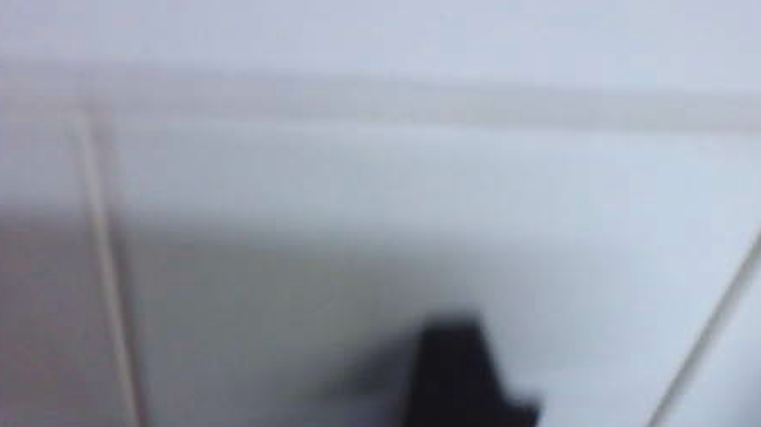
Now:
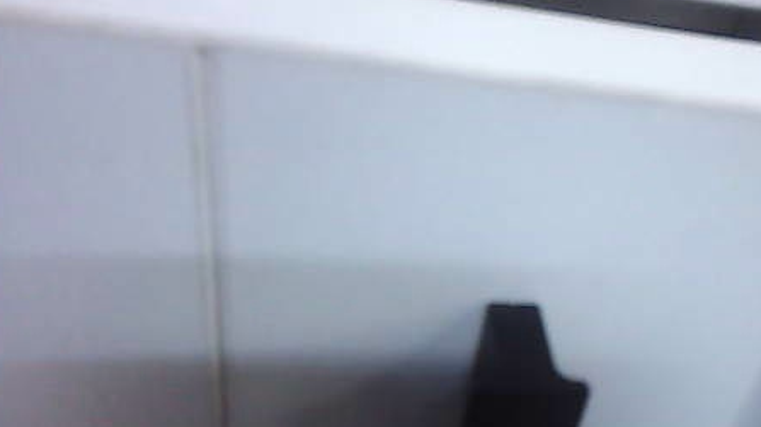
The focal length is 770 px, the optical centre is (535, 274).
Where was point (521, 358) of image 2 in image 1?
moved
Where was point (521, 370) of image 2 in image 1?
moved
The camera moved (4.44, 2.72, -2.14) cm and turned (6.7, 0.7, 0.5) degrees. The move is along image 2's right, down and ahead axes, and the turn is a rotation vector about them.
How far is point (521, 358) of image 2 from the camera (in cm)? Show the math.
Match in image 1: it moved, so can't triangulate
Estimated depth ≈ 7.6 cm
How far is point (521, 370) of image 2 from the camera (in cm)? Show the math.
Match in image 1: it moved, so can't triangulate
Estimated depth ≈ 7.4 cm
